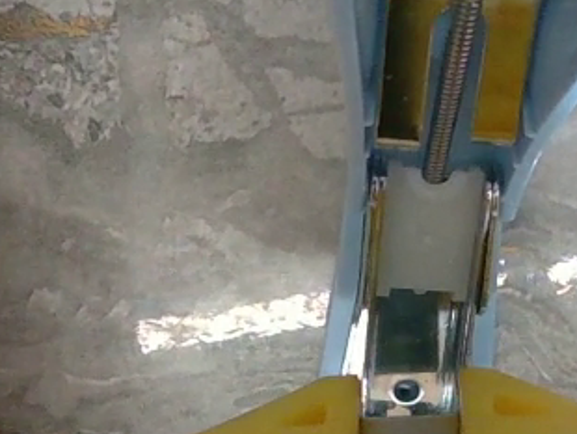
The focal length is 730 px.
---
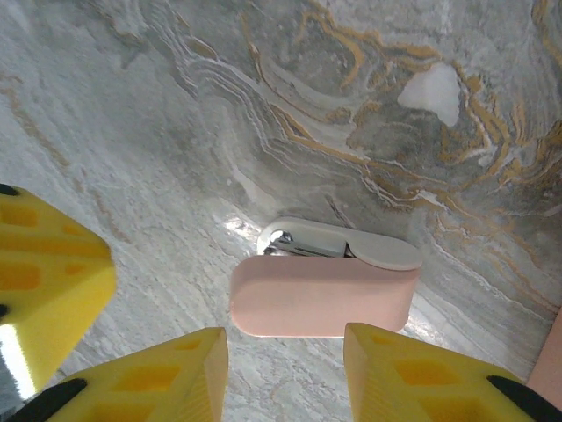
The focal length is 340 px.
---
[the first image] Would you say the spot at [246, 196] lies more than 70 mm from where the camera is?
yep

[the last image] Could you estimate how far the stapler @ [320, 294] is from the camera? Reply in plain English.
The stapler @ [320, 294] sits about 108 mm away.

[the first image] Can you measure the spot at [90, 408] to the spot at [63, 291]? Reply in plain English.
Approximately 23 mm.

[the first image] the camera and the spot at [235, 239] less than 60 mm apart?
nope

